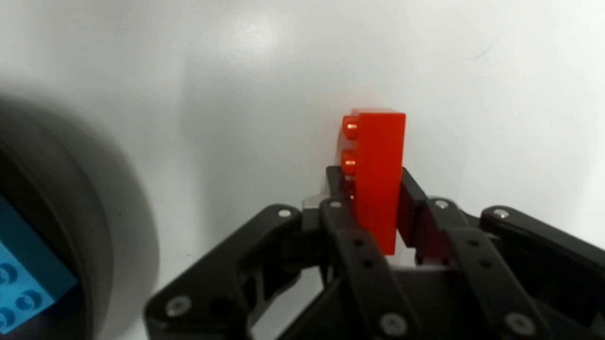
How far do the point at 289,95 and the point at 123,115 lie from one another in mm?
80

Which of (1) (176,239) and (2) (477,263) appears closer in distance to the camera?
(2) (477,263)

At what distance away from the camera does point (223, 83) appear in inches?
6.51

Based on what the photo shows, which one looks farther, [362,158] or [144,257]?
[144,257]

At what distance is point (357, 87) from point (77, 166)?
139 millimetres

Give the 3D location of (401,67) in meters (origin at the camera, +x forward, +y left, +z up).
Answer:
(0.168, -0.047, 0.051)

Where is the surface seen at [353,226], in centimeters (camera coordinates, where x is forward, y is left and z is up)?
(10.7, -1.5, -1.7)

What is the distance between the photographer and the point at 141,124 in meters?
0.168

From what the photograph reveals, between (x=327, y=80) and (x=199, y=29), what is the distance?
64 millimetres

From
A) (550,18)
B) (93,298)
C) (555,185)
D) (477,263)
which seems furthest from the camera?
(555,185)

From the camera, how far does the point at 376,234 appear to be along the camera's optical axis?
0.154m

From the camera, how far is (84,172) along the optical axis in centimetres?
16.9

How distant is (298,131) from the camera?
174mm

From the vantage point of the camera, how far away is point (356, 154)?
14.7 centimetres

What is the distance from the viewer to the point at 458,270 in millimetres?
90

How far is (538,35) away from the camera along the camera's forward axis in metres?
0.169

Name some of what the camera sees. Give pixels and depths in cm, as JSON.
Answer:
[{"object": "red block", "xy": [380, 174], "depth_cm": 14.8}]

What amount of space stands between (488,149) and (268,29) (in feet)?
0.418
